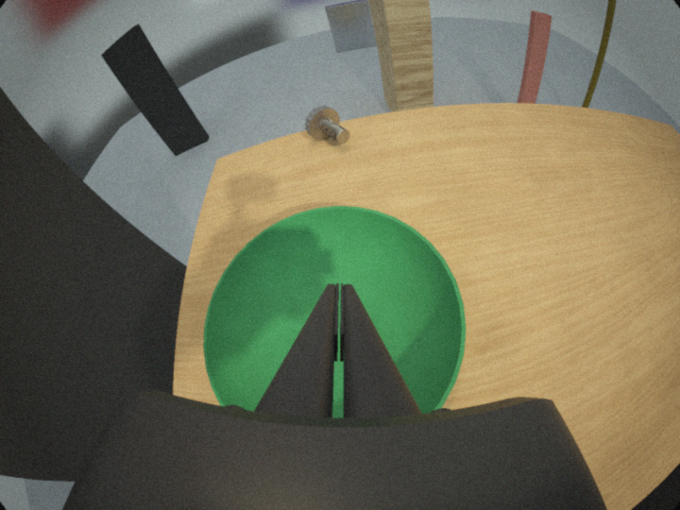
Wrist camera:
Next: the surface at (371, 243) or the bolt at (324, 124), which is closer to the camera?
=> the surface at (371, 243)
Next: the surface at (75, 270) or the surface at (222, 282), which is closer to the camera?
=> the surface at (222, 282)
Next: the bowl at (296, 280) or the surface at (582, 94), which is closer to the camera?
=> the bowl at (296, 280)
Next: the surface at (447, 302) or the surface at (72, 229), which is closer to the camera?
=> the surface at (447, 302)
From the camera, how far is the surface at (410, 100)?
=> 116.2 centimetres
